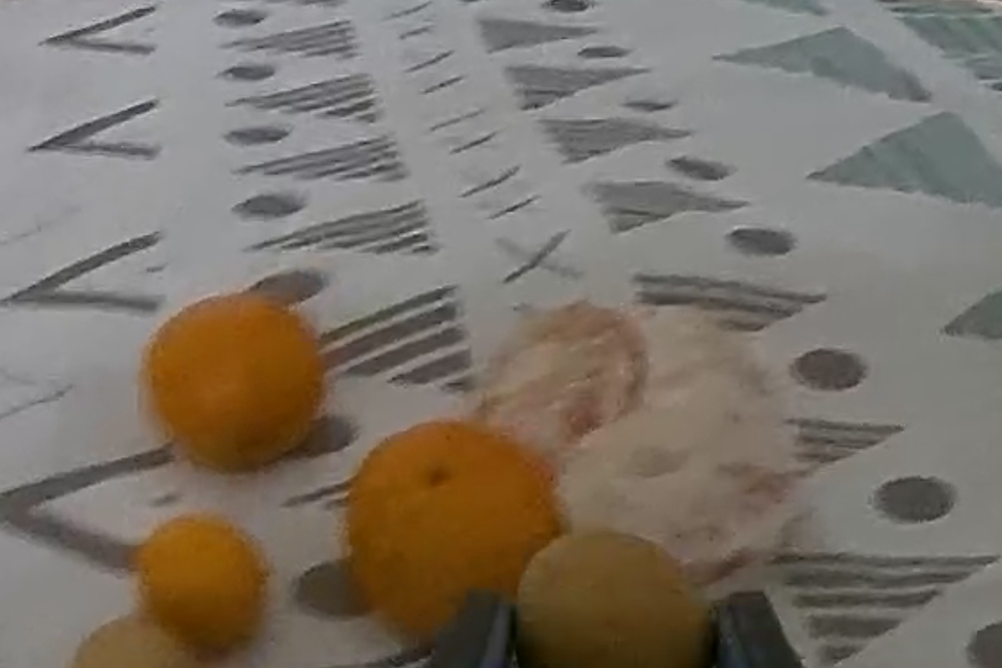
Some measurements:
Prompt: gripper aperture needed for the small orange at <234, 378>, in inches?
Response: Just about 1.5 inches.

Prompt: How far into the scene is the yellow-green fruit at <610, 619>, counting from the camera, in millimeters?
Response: The yellow-green fruit at <610, 619> sits about 145 millimeters away.

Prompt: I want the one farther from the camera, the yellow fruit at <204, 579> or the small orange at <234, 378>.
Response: The small orange is the more distant one.

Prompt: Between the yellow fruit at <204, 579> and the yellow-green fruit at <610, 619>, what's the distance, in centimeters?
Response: Estimated: 10.6 centimeters.

